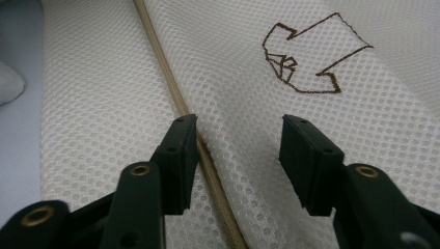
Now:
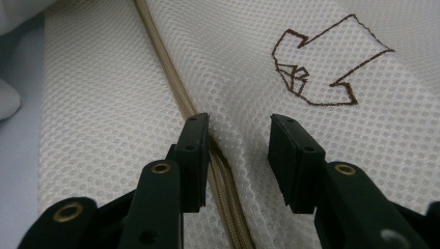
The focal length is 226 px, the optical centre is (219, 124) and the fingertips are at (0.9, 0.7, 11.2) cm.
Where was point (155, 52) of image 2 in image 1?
[149, 42]
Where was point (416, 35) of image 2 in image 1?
[394, 34]
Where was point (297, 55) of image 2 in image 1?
[286, 46]
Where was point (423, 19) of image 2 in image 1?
[401, 19]
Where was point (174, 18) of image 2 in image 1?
[169, 11]
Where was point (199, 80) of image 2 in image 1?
[191, 75]
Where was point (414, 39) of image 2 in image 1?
[393, 37]
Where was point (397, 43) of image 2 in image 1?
[376, 40]
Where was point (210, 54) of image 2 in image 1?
[200, 47]
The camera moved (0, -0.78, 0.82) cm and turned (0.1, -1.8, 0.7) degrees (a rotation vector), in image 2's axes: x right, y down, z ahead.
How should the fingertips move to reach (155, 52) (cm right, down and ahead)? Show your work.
Match in image 1: (149, 42)
Lens distortion: small
Corrected for the turn = (149, 42) rotated by (-0.1, 1.8, -0.7) degrees = (156, 44)
Shift in y = 44 - 52 = -8 px, too small to triangulate
Estimated depth ≈ 14.6 cm
Right of the camera = (x - centre x) * depth / focal length = (155 - 219) * 14.6 / 226 = -4.1 cm
Down from the camera = (y - centre y) * depth / focal length = (52 - 124) * 14.6 / 226 = -4.7 cm
Offset = (right, down, depth) - fingertips = (-4.1, -4.7, 14.6) - (0.9, 0.7, 11.2) = (-5.0, -5.4, 3.4) cm
Between the fingers? no
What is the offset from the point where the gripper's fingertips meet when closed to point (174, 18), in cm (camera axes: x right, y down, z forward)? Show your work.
Match in image 1: (169, 11)
Lens distortion: small
Corrected for the turn = (169, 11) rotated by (-0.1, 1.8, -0.7) degrees = (175, 13)
Shift in y = 13 - 18 = -5 px, too small to triangulate
Estimated depth ≈ 14.4 cm
Right of the camera = (x - centre x) * depth / focal length = (174 - 219) * 14.4 / 226 = -2.9 cm
Down from the camera = (y - centre y) * depth / focal length = (18 - 124) * 14.4 / 226 = -6.8 cm
Offset = (right, down, depth) - fingertips = (-2.9, -6.8, 14.4) - (0.9, 0.7, 11.2) = (-3.8, -7.5, 3.2) cm
Between the fingers? no
